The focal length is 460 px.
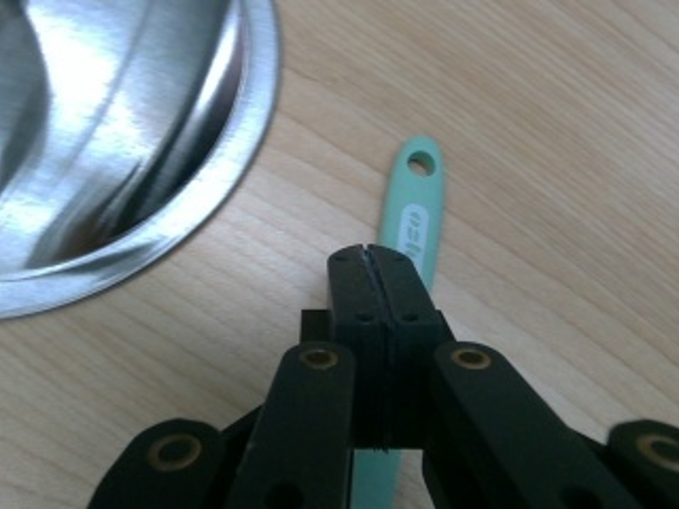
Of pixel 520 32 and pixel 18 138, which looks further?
pixel 520 32

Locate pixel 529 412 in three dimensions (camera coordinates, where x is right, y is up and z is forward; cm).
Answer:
(2.4, -2.0, 5.8)

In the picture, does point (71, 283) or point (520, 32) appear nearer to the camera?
point (71, 283)

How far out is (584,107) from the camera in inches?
5.51

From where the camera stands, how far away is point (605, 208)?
13.3 centimetres

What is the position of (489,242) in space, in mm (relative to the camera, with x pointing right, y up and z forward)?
(40, 3, 126)

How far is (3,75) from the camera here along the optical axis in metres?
0.12

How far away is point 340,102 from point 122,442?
10.3cm

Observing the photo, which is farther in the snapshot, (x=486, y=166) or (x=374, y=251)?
(x=486, y=166)

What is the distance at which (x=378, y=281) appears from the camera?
0.09 m

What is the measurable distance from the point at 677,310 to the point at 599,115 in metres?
0.06

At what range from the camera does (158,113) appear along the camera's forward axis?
121 millimetres

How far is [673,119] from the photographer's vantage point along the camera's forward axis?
143 mm

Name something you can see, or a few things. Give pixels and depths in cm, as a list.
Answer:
- mint-green handle (412, 213): 12.2 cm
- steel base dish (206, 191): 11.7 cm

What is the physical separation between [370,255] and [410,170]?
3.6cm

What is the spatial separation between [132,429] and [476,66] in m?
0.14

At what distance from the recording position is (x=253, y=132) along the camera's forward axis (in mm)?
122

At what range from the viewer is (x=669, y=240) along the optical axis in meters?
0.13
